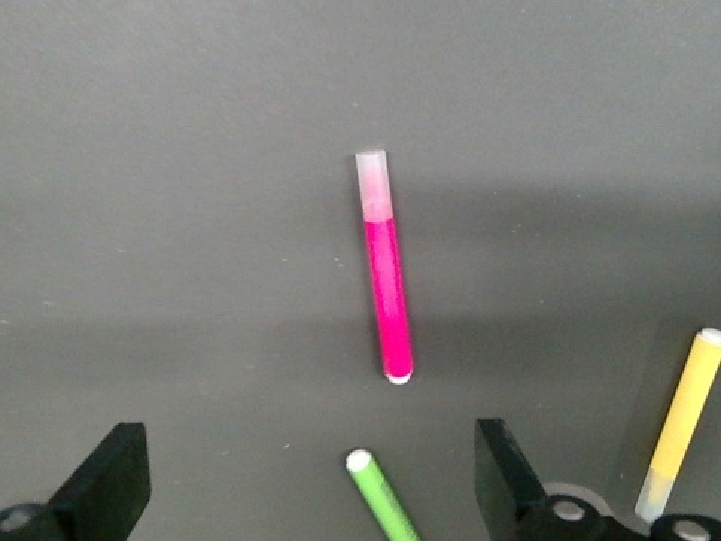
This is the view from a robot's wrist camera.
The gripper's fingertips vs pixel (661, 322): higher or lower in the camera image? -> Lower.
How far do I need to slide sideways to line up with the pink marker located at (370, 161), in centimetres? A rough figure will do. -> Right 2 centimetres.
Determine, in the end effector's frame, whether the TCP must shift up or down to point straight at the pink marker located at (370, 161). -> Up.
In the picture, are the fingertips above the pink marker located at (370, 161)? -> No.
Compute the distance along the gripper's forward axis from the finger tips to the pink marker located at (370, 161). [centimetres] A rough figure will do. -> 14 centimetres.
